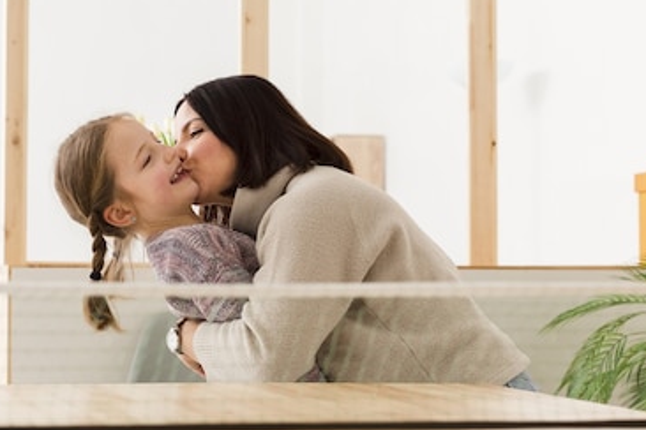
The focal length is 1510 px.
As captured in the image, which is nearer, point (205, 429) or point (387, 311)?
point (205, 429)

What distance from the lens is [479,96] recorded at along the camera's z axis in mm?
5666

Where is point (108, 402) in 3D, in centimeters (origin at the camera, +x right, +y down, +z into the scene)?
(-30, 26, 210)

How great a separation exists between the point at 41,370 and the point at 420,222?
385cm

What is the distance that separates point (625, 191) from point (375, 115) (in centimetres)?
276

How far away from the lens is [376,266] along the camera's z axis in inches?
102

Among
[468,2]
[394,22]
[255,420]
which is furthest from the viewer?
[394,22]

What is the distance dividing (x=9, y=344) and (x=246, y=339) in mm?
2438

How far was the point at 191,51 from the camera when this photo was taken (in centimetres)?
909

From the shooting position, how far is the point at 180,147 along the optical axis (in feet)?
9.04

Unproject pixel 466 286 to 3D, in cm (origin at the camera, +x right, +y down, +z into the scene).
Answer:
(16, 8, 172)

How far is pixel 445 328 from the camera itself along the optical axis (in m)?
2.50

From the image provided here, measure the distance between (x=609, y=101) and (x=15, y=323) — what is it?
9.05ft

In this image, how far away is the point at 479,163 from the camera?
5.64 metres

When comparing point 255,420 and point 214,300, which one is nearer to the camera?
point 255,420

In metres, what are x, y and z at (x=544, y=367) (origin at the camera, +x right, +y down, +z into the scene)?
(0.74, 0.51, 5.07)

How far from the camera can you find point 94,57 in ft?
29.9

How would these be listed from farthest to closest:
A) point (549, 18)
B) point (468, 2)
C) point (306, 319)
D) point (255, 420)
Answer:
point (549, 18) → point (468, 2) → point (306, 319) → point (255, 420)

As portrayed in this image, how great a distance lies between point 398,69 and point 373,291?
22.5ft

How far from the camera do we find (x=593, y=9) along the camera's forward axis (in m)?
6.45

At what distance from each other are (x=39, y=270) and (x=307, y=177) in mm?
2350

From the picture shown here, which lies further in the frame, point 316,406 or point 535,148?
point 535,148

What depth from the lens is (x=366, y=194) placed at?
2555 mm
